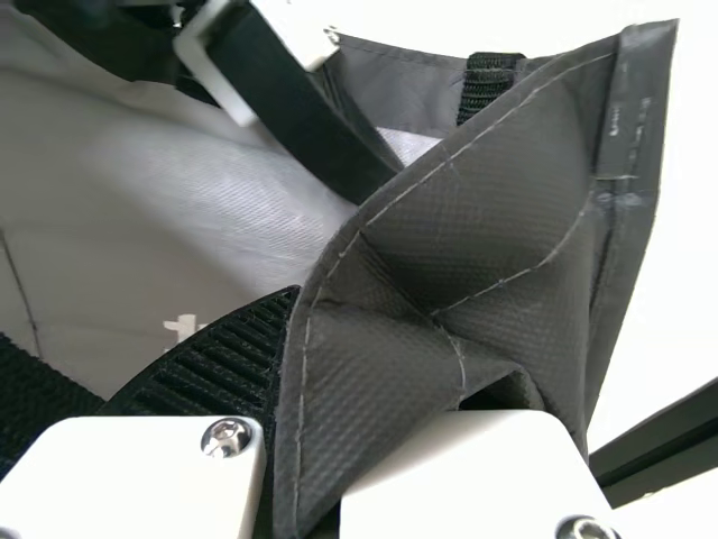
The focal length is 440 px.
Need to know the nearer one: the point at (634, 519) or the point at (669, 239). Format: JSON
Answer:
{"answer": "point at (669, 239)"}
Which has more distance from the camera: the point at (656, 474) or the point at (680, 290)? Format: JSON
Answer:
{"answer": "point at (656, 474)"}
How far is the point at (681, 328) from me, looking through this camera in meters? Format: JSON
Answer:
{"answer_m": 0.265}
